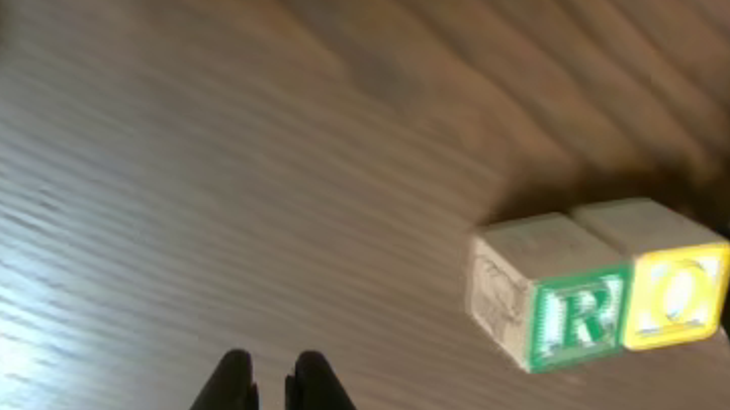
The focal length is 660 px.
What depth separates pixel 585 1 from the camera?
0.181 metres

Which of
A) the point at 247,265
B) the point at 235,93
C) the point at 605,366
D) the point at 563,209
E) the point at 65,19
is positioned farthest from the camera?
the point at 605,366

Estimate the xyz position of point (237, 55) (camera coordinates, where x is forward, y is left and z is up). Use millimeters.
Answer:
(153, 31, 36)

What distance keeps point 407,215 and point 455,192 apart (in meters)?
0.015

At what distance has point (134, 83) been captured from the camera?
146 millimetres

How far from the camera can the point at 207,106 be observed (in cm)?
15.5

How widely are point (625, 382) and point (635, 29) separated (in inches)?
5.00

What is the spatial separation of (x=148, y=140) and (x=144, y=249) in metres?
0.030

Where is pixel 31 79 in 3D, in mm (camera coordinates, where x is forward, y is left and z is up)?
(138, 75, 28)

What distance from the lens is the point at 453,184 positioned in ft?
0.624

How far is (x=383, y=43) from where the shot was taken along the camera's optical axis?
165 millimetres

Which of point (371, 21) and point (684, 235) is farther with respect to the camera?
point (684, 235)

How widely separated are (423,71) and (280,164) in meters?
0.044

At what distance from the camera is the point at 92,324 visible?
16.8 cm

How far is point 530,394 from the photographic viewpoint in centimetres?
23.6

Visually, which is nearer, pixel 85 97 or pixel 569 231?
pixel 85 97

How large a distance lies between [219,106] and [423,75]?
54 mm

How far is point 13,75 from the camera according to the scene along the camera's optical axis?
136 mm

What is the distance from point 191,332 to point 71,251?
0.134 feet

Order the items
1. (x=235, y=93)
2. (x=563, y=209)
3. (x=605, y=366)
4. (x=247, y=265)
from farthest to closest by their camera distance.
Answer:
(x=605, y=366), (x=563, y=209), (x=247, y=265), (x=235, y=93)

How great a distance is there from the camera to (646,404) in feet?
0.851

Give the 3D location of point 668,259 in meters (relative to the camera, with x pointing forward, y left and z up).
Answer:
(0.185, -0.078, -0.014)

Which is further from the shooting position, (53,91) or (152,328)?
(152,328)
